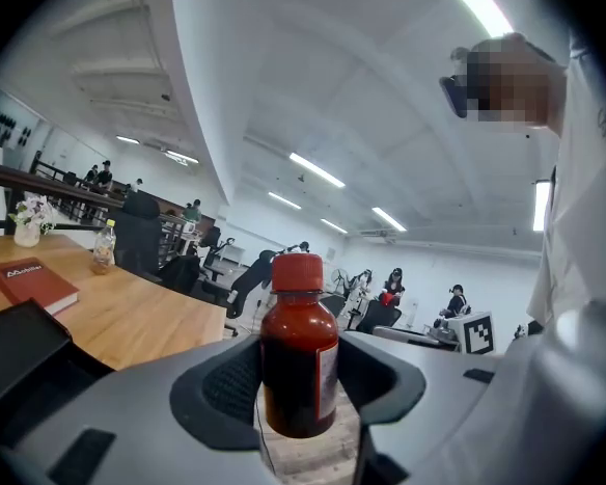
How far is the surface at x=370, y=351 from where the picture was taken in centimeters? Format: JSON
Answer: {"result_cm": 7}
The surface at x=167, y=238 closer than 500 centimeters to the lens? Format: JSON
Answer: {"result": true}
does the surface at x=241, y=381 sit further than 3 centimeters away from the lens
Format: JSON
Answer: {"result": true}
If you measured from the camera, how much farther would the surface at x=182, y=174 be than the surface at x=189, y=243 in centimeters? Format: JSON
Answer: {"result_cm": 174}
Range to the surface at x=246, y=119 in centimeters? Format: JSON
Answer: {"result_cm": 274}
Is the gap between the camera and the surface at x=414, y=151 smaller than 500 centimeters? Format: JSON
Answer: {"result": true}
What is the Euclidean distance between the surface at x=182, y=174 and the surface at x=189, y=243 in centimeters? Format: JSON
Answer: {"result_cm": 348}
